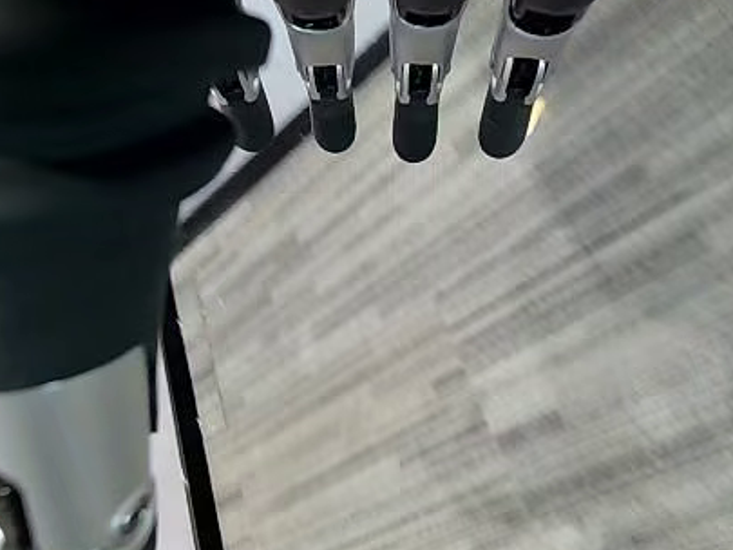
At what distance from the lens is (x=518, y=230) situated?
0.744m

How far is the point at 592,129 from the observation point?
0.706 m

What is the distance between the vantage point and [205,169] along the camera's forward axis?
0.218 ft

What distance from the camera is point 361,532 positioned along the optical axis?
2.677 feet

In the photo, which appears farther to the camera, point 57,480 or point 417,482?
point 417,482

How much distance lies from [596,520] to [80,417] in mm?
679

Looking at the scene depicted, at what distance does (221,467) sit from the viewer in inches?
40.38

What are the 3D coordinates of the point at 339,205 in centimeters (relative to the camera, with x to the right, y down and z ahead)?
(-4.6, -11.8, 96.5)

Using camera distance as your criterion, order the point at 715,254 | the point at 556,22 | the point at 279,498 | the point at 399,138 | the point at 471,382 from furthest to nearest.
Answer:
the point at 279,498 → the point at 471,382 → the point at 715,254 → the point at 399,138 → the point at 556,22

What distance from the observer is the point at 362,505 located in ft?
2.696

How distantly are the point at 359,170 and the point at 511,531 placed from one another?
580mm

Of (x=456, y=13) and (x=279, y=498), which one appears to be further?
(x=279, y=498)

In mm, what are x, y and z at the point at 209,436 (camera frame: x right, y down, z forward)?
(-293, 301, 1065)

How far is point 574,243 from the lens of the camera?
0.694m

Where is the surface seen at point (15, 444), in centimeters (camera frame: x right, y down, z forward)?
(-3.8, 1.8, 6.2)

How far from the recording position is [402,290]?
0.847m

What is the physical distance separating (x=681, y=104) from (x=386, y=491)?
61.6 cm

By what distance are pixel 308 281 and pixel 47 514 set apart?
91.2 cm

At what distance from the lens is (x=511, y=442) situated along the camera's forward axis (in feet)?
2.296

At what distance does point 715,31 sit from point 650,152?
5.74 inches

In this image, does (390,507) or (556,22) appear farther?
(390,507)

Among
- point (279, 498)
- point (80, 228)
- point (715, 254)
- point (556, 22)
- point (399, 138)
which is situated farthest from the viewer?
point (279, 498)

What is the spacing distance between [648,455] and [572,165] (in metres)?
0.349
